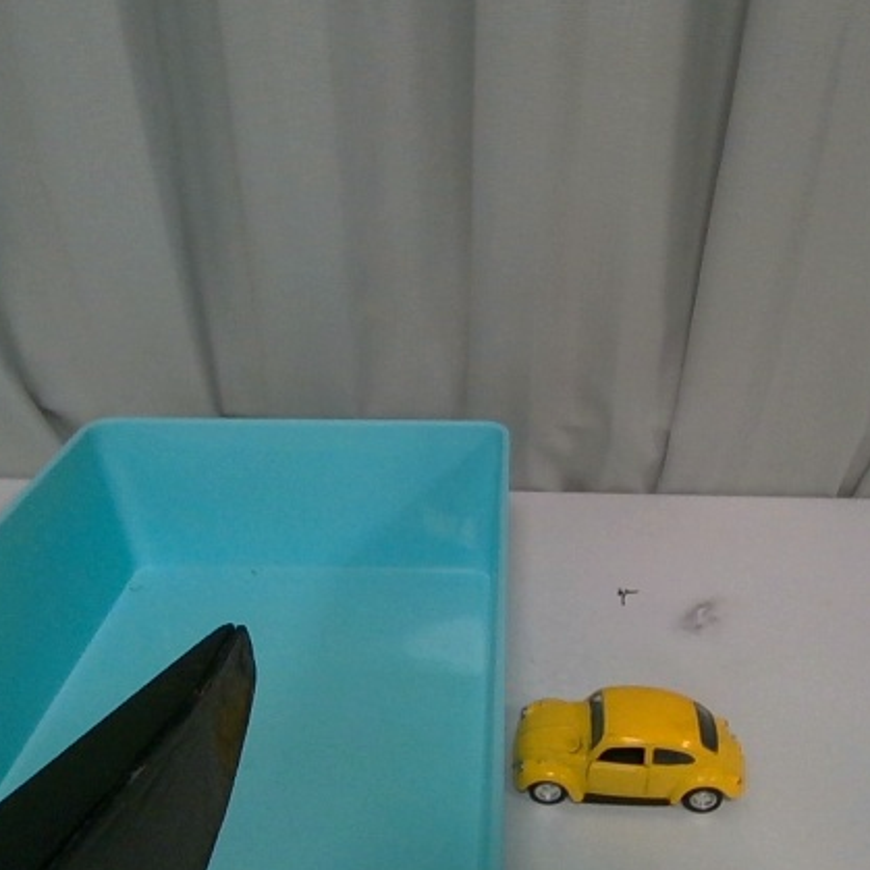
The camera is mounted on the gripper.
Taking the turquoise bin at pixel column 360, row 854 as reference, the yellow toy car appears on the right side in the photo.
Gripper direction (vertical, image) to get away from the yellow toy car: up.
